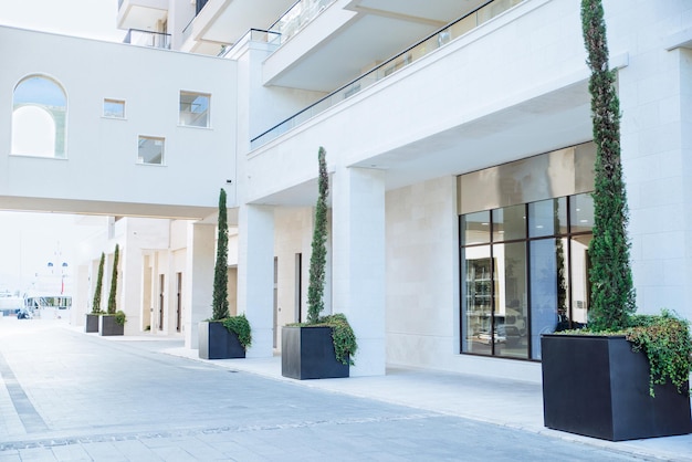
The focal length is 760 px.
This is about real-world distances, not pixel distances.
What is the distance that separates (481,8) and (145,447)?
9.01 metres

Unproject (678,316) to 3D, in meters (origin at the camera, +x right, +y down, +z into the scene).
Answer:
(3.71, 0.96, 8.46)

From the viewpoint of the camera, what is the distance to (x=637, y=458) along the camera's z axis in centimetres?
757

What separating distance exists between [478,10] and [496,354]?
7.37 metres

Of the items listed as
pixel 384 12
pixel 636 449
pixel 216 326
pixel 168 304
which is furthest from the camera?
pixel 168 304

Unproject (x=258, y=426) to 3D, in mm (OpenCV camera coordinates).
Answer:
(-1126, 2499, 9695)

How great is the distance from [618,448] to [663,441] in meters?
0.63

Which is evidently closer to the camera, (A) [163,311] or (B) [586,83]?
(B) [586,83]

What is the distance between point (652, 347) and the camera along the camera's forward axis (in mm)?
8156

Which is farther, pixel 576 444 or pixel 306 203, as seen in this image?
pixel 306 203

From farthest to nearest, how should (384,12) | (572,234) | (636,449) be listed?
1. (384,12)
2. (572,234)
3. (636,449)

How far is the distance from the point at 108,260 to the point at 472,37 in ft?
118

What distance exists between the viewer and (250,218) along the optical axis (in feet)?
73.3

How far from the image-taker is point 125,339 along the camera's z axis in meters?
33.3

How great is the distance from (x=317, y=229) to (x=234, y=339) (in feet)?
20.9

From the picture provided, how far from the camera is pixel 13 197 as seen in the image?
20.4m

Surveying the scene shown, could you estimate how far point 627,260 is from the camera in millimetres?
8727

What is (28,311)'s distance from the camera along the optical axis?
76.5 metres

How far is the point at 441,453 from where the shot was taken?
7934 millimetres

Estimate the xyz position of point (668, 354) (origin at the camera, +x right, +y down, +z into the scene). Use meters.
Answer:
(3.48, 1.33, 8.17)

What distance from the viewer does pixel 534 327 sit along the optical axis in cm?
1537

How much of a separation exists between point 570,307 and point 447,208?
4387mm
